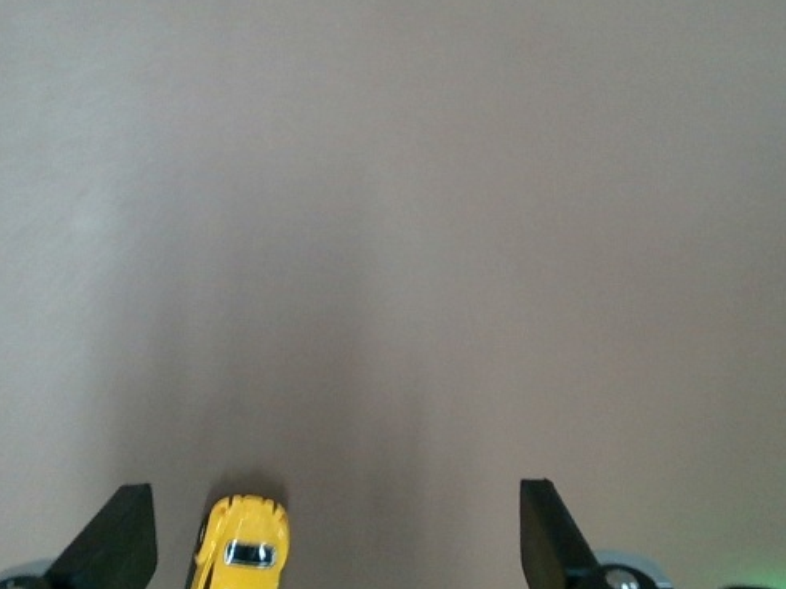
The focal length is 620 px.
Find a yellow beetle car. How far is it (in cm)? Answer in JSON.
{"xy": [236, 580], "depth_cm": 31.1}
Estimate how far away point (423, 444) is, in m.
0.386
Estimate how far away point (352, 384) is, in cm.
37.2
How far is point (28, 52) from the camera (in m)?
0.316
